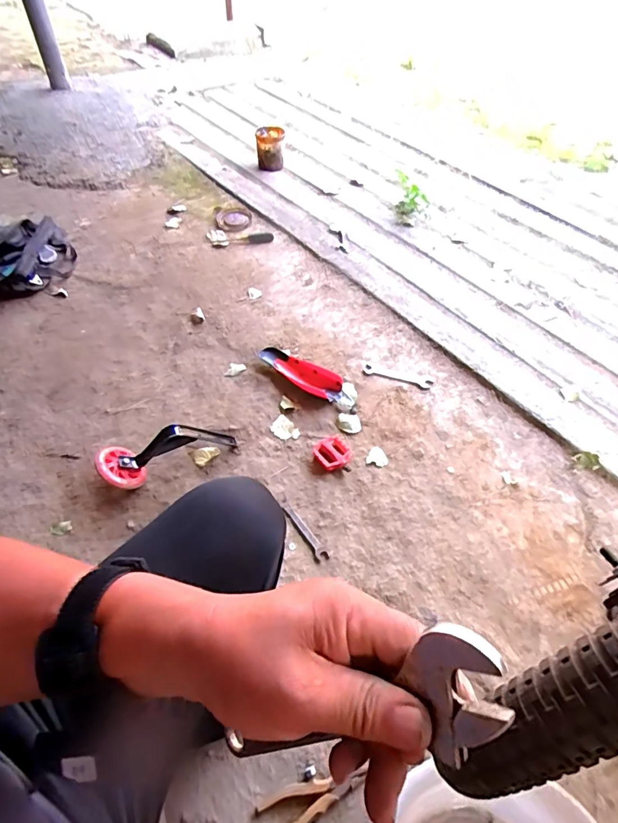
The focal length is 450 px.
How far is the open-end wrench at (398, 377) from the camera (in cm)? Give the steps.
Edge pixels: (362, 367), (433, 385)
Actual size across the line of sight ≈ 19.4 cm
Apparent size = √((433 − 362)² + (385 − 367)²) = 73 px
Depth = focal length × actual size ÷ apparent size = 450 × 19.4 ÷ 73 = 119.6 cm
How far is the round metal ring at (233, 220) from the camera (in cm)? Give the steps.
Edge pixels: (214, 219), (252, 219)
Actual size across the line of sight ≈ 13.9 cm
Apparent size = 252 − 214 = 38 px
Depth = focal length × actual size ÷ apparent size = 450 × 13.9 ÷ 38 = 164.6 cm
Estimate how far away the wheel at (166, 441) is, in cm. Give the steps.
Edge pixels: (102, 478), (228, 434)
Actual size across the line of sight ≈ 29.0 cm
Apparent size = √((228 − 102)² + (478 − 434)²) = 133 px
Depth = focal length × actual size ÷ apparent size = 450 × 29.0 ÷ 133 = 98.1 cm
